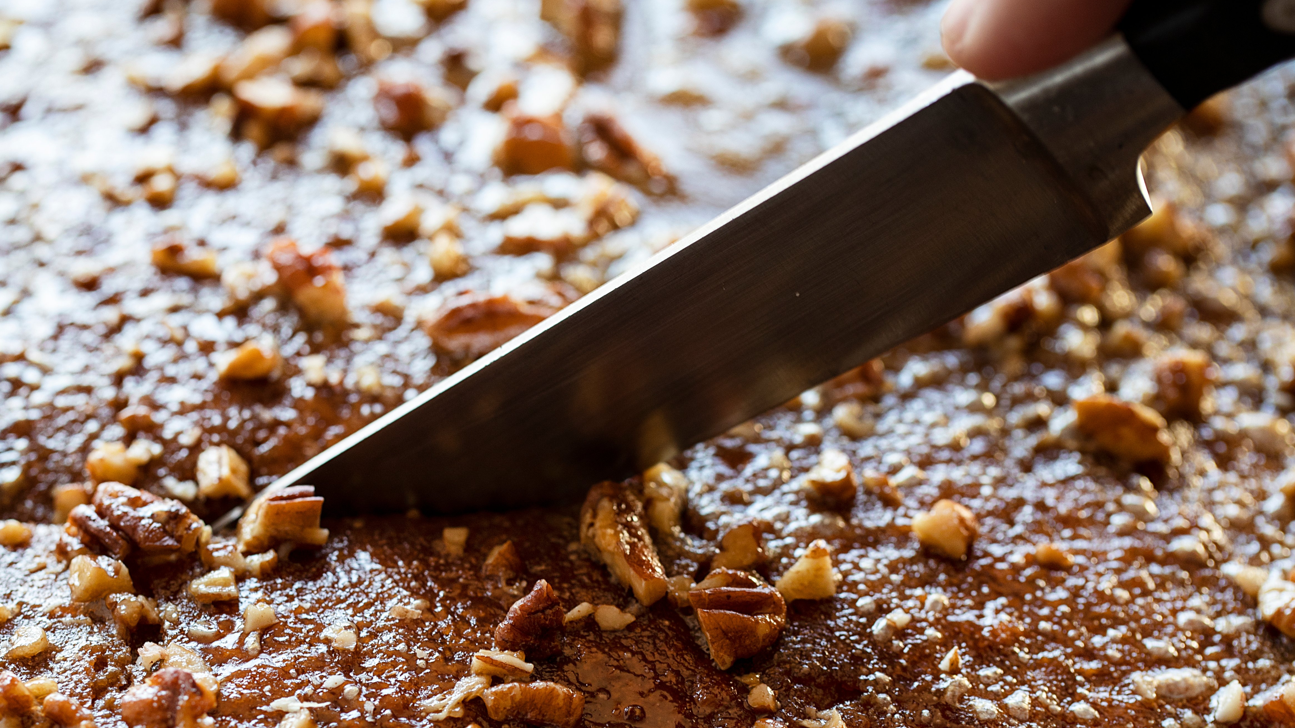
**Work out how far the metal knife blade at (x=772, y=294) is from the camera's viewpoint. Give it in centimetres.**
24.1 cm

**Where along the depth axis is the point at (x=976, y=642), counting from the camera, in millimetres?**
245 mm

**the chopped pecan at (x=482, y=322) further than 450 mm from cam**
no

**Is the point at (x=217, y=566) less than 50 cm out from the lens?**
yes

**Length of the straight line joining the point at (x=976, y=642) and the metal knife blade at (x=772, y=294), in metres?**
0.044 m

